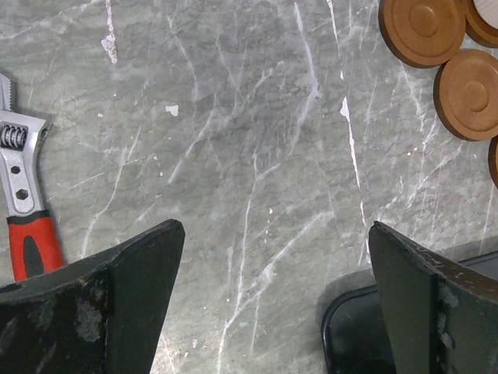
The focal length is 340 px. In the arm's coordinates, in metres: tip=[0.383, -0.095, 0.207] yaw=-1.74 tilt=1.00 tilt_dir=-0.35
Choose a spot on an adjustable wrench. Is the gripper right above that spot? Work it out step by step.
Adjustable wrench: pixel (16, 176)
Spot straight below the gripper: (228, 220)
Gap right in the image ≈ -0.177 m
Gap up in the image ≈ 0.035 m
Image right, in the arm's axes = (cos(yaw), sin(yaw)) = (cos(-1.74), sin(-1.74)) = (-0.168, -0.986)
Image up, in the arm's axes = (-sin(yaw), cos(yaw)) = (0.986, -0.168)
Move = gap right × image right + gap up × image up = -0.177 × (-0.168, -0.986) + 0.035 × (0.986, -0.168) = (0.064, 0.169) m
Target = tip + move = (0.383, -0.095) + (0.064, 0.169) = (0.447, 0.074) m
Length of the move = √(0.064² + 0.169²) = 0.181 m
Lined up (within 0.02 m)? 0.181 ≥ 0.02, so no
